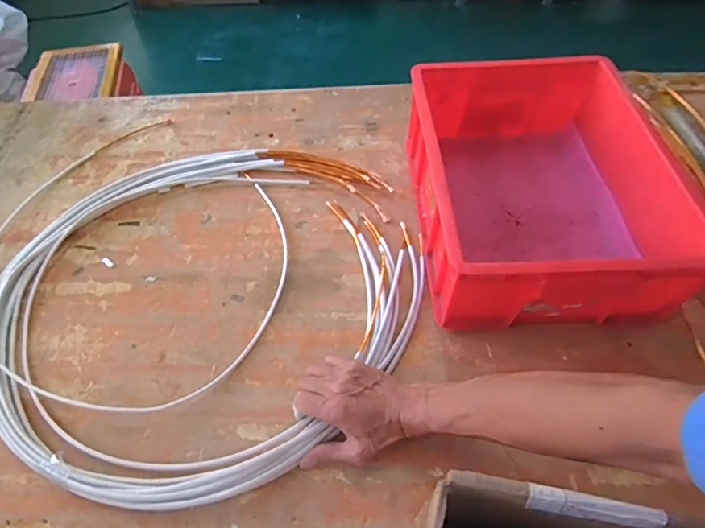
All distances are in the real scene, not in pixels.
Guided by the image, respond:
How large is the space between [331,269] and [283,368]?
0.557 feet

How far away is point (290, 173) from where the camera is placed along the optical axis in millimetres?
803

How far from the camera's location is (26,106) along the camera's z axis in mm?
927

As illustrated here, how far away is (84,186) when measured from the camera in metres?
0.795

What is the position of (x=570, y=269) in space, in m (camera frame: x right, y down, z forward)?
(0.232, 0.006, 0.527)

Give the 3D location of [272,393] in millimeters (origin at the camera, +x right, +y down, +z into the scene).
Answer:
(-100, 160, 575)

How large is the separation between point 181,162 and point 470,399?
63.4 cm

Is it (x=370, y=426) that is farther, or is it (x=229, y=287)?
(x=229, y=287)

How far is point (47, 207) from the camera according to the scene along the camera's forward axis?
76.6 centimetres

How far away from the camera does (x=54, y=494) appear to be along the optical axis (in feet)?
1.641

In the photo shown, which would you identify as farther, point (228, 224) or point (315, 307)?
point (228, 224)

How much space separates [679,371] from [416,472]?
35.8 centimetres

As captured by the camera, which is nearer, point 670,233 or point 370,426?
point 370,426

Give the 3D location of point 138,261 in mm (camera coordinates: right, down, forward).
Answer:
(-327, -4, 694)

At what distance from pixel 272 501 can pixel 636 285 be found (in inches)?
18.55

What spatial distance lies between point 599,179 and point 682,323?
243 millimetres

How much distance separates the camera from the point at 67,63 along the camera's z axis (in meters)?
1.398

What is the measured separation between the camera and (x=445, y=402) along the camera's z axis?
486 millimetres

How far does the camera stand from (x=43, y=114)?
35.89 inches

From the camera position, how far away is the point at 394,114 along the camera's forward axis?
0.910 metres

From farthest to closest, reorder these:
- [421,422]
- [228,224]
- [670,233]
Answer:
[228,224], [670,233], [421,422]

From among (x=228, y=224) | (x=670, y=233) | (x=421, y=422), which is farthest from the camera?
(x=228, y=224)

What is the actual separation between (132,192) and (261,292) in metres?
0.318
